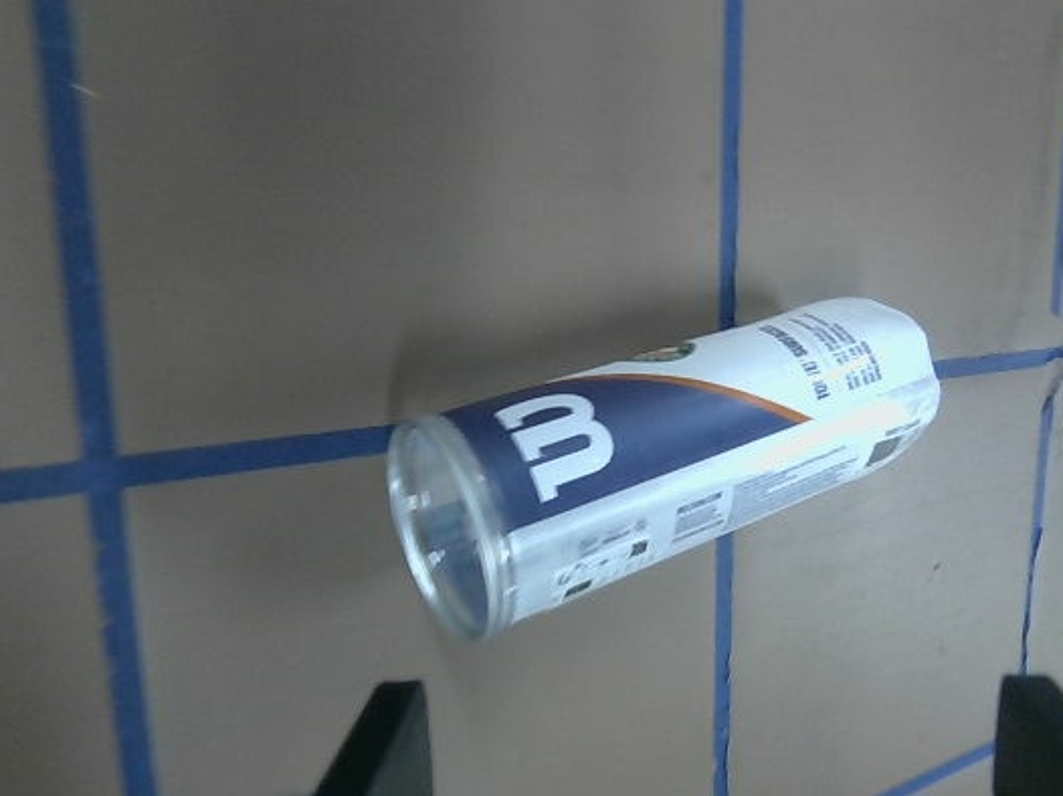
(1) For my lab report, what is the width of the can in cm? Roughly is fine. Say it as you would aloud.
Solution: Seven centimetres
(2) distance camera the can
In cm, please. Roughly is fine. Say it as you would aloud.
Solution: Twenty-eight centimetres
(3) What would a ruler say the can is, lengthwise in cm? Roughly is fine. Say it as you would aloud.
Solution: Twenty-two centimetres
